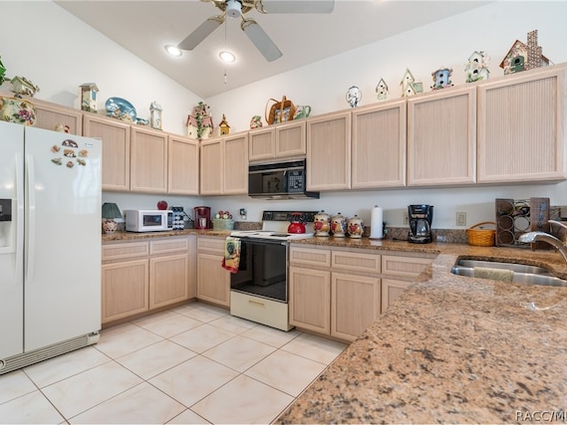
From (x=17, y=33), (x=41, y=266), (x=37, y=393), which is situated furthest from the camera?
(x=17, y=33)

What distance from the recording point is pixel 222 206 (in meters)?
4.07

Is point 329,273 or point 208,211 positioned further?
point 208,211

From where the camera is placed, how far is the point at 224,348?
2.33 m

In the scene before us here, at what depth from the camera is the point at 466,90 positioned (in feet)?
7.06

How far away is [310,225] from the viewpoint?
127 inches

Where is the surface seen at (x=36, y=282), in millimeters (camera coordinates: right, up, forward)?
(-1838, -518, 1994)

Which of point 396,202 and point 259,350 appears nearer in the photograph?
point 259,350

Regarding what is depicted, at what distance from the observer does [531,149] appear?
1.97m

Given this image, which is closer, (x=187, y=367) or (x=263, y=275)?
(x=187, y=367)

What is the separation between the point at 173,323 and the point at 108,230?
1.25 meters

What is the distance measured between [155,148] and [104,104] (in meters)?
0.74

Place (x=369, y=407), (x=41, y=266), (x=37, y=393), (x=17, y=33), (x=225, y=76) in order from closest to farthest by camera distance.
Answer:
1. (x=369, y=407)
2. (x=37, y=393)
3. (x=41, y=266)
4. (x=17, y=33)
5. (x=225, y=76)

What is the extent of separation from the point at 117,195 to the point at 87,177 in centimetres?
104

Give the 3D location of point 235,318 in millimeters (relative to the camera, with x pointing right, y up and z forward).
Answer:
(-526, -1162, 2996)

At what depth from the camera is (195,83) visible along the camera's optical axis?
3.85 metres

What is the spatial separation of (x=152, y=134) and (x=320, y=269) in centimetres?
253

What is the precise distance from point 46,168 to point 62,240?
0.56 metres

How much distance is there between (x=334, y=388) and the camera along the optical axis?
436 mm

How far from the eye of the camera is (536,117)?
195cm

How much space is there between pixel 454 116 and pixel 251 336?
2.55 meters

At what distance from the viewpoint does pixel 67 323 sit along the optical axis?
215cm

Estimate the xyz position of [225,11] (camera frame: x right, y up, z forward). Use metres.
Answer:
(-0.38, 1.32, 1.80)
